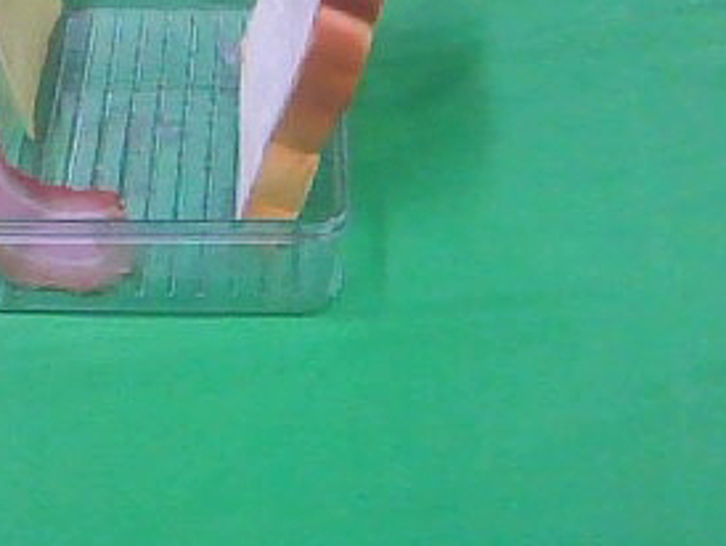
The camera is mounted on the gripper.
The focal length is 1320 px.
The point at [162, 56] has a depth from the camera of 0.55 meters.
In this image, the depth of the point at [287, 534] is roughly 0.40 meters.
The distance between the lens and the point at [83, 41] is 0.56 meters.
When the point at [623, 544] and the point at [504, 292] are compared by camera distance, the farther is the point at [504, 292].
